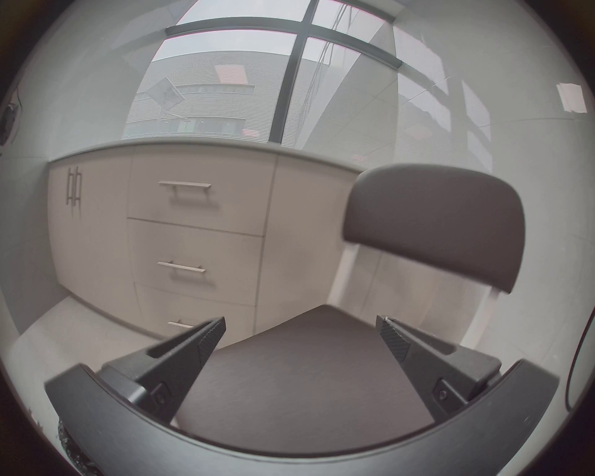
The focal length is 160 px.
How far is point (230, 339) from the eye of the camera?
491 mm

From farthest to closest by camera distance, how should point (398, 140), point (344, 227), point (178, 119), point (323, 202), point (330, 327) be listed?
point (398, 140), point (178, 119), point (323, 202), point (344, 227), point (330, 327)

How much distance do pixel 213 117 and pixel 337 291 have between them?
1.103m

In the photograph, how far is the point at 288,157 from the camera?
1.267ft

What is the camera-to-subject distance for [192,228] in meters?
0.389

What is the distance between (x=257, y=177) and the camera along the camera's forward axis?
0.386 m

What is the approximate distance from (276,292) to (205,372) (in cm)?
33.2

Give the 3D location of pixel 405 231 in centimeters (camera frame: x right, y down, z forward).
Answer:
(21.0, -1.2, 27.7)

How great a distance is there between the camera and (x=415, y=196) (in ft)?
0.868

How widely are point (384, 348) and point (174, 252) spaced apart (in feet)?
1.845

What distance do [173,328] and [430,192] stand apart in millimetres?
852

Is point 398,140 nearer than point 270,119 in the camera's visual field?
No

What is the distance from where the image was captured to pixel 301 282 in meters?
0.476

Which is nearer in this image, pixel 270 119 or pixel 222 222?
pixel 222 222

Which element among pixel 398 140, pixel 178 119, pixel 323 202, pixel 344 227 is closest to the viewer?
pixel 344 227

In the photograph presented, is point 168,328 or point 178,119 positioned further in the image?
point 178,119

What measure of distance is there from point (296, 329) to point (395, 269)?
0.442 metres

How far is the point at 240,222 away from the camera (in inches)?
15.99

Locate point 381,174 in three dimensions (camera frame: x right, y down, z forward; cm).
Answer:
(18.3, -14.0, 31.4)

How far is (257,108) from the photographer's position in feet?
2.467

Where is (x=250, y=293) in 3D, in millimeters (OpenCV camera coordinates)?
(-144, 168, 459)

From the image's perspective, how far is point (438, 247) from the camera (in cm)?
23.4

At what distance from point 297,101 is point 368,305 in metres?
1.100
